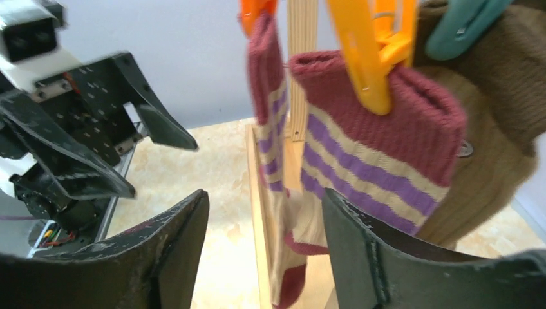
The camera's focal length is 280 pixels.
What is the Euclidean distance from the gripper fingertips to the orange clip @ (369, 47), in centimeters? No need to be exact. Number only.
9
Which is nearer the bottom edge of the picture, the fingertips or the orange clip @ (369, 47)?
the fingertips
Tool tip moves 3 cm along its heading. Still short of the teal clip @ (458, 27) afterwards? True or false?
false
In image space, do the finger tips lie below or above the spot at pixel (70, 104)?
below
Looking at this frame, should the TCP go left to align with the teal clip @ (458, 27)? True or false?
false
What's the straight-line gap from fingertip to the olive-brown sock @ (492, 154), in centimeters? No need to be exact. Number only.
10
